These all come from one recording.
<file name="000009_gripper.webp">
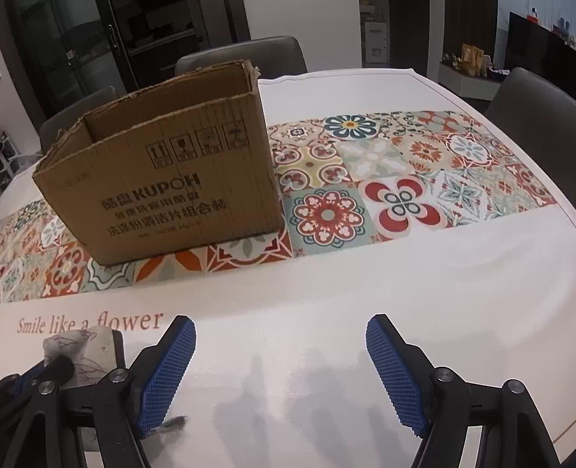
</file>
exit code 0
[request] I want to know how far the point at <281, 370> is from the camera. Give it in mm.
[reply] 203 millimetres
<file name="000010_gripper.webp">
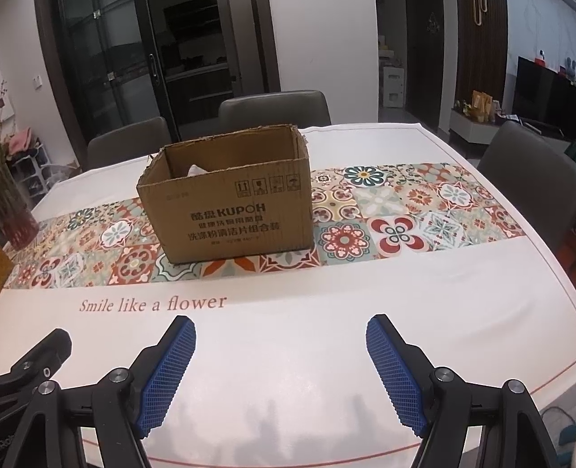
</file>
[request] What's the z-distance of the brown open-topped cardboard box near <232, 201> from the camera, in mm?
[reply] 357 millimetres
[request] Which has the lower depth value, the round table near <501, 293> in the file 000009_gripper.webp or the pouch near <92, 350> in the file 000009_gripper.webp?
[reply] the pouch
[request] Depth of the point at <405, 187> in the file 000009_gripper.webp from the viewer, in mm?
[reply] 325 millimetres
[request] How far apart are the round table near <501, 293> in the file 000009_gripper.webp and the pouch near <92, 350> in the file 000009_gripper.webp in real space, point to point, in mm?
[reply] 374 millimetres
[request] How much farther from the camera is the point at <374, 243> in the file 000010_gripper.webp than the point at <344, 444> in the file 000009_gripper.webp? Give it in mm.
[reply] 271 millimetres
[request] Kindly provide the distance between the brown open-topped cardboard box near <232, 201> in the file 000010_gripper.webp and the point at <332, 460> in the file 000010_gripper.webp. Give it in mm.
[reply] 330 millimetres
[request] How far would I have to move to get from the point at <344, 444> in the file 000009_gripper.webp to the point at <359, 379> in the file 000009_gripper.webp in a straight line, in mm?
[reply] 55 millimetres
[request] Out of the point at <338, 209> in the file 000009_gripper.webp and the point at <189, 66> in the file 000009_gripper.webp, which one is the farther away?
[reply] the point at <189, 66> in the file 000009_gripper.webp
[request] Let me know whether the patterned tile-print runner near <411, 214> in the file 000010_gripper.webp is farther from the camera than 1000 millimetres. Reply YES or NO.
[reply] NO
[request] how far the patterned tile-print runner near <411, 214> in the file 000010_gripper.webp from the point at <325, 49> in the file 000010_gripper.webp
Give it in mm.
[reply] 1326 millimetres
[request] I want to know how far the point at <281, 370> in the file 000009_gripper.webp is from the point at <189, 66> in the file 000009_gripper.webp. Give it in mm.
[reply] 800 millimetres
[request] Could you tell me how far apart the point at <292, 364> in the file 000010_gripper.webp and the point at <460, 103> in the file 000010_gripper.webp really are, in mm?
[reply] 2853 millimetres
